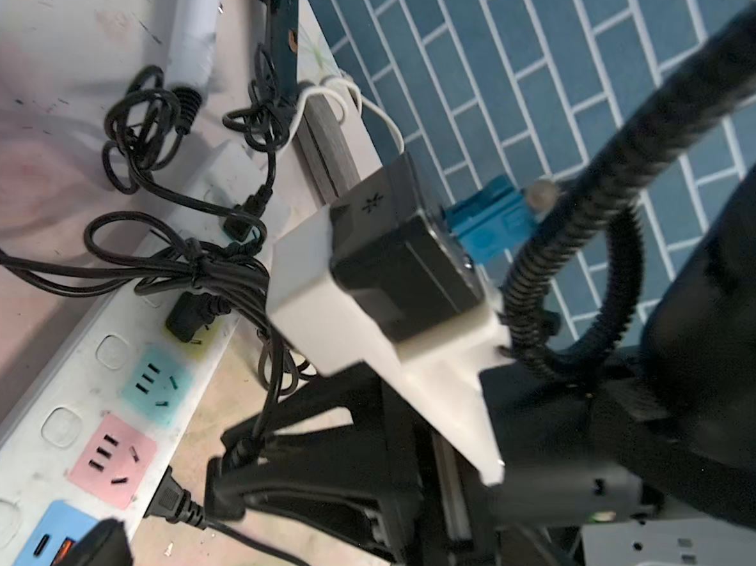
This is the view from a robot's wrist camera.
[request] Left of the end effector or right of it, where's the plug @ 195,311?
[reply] left
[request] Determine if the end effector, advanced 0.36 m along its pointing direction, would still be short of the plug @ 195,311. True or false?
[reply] false
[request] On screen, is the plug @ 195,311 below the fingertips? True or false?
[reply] false
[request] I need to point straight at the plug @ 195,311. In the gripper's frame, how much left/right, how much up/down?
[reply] 0.073 m left; 0.046 m down
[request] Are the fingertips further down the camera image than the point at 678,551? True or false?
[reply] false
